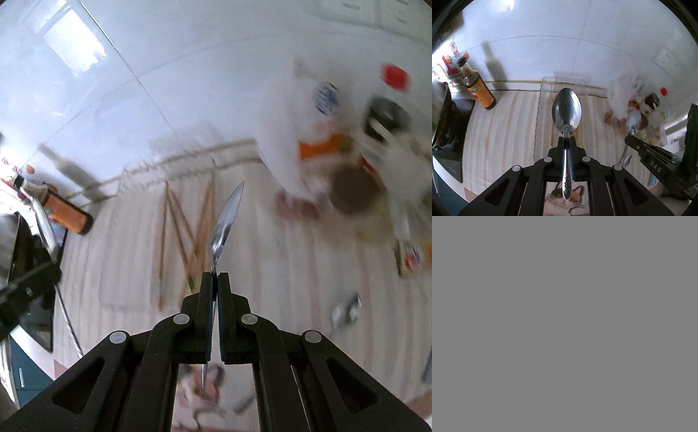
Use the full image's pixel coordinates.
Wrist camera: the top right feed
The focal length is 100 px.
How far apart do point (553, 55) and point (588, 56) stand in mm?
103

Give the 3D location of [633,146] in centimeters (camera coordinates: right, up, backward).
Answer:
(12.8, -6.4, -15.4)

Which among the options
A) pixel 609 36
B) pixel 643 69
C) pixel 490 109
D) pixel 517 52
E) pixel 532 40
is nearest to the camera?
pixel 609 36

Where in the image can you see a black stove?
[452, 133]

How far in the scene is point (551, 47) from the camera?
23.8 cm

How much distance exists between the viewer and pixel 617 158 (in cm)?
32.0

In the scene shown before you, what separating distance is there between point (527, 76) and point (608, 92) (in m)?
0.299

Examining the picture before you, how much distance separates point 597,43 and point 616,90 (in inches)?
6.29

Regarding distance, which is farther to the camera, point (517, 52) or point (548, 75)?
point (548, 75)

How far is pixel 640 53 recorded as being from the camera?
21.3cm

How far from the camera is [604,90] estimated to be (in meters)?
0.395

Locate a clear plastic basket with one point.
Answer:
(538,116)

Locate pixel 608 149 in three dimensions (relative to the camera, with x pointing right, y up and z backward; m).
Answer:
(0.157, -0.132, -0.334)

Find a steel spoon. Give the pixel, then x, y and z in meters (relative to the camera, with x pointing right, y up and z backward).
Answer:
(567, 109), at (0.002, 0.005, -0.130)

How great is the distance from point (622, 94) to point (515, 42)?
0.359 m

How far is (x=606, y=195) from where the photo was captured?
0.040 m

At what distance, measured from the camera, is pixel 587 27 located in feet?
0.580

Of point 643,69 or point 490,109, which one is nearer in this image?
point 643,69

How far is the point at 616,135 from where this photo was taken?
36.0 centimetres

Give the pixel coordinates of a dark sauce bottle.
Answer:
(477,90)

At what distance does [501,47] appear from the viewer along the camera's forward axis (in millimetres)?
216
